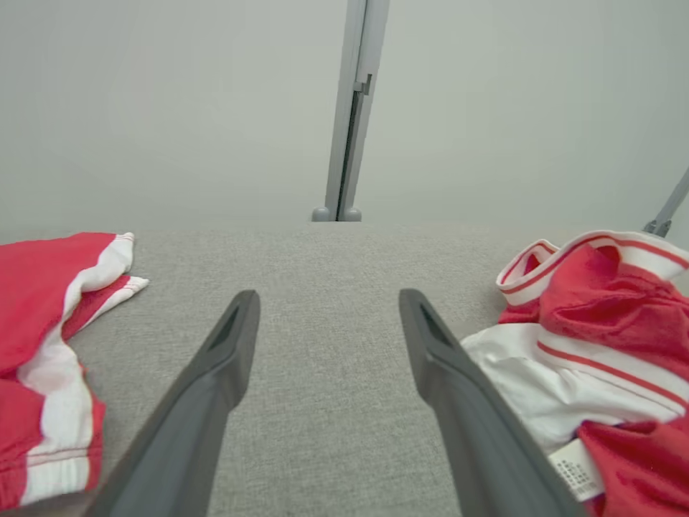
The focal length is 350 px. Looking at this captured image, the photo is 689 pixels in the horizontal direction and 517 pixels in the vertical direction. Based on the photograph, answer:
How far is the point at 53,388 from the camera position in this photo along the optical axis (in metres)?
0.160

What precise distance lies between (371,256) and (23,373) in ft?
0.912

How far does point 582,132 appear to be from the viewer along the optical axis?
852 mm

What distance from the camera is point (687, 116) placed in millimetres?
902

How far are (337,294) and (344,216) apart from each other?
0.541 m

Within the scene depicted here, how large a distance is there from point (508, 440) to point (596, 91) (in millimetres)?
1009

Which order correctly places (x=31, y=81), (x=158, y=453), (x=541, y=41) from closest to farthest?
(x=158, y=453)
(x=31, y=81)
(x=541, y=41)

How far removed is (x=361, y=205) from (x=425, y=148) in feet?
0.600

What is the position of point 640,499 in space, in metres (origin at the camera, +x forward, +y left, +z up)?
(0.151, -0.137, -0.111)

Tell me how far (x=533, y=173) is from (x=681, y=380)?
812mm

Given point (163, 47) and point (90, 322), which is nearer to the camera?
point (90, 322)

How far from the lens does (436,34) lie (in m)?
0.659

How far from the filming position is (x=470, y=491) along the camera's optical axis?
6.0 cm

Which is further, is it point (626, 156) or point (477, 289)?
point (626, 156)

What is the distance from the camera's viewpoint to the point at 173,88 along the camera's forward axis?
599 mm

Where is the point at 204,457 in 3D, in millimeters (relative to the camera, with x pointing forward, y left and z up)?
(64, 27, -38)

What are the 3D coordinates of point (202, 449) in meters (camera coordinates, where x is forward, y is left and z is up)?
(0.063, 0.027, -0.036)

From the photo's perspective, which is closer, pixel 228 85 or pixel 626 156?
pixel 228 85

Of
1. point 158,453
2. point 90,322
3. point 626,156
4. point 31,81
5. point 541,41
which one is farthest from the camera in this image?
point 626,156

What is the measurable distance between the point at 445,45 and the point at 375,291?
1.944ft

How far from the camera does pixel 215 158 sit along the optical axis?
676 millimetres

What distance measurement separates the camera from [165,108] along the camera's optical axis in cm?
61.2

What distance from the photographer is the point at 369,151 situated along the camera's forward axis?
74.9cm
